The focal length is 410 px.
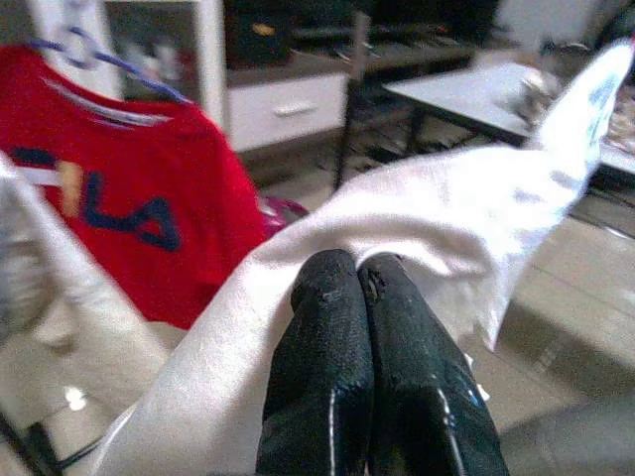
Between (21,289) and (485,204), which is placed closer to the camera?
(485,204)

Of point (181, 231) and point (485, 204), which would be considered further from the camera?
point (181, 231)

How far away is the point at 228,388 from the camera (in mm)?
103

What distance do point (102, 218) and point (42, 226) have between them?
174mm

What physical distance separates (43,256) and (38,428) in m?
0.728

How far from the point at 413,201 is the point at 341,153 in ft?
2.532

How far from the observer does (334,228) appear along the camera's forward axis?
0.109 m

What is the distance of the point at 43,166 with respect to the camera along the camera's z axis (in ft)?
1.634

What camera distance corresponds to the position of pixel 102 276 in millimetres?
427

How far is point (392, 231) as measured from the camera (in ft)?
0.356

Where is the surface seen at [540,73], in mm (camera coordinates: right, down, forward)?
(439, -332, 807)

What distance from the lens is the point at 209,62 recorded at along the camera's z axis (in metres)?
1.084

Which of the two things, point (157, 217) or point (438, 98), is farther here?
point (438, 98)

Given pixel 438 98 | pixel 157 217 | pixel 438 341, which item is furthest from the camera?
pixel 438 98

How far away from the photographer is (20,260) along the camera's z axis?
1.271 feet

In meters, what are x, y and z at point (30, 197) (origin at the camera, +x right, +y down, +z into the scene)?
(-0.256, -0.036, 0.352)

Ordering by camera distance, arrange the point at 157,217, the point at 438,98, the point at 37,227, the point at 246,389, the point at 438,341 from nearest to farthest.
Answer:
the point at 438,341, the point at 246,389, the point at 37,227, the point at 157,217, the point at 438,98

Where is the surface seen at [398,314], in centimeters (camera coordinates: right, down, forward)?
(1.3, 1.3, 7.0)

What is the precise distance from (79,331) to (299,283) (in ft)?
1.460

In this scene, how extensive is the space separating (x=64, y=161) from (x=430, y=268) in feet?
1.722

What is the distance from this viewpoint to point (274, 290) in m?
0.104

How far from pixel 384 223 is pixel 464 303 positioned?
37 mm

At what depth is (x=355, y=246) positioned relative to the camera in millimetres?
107
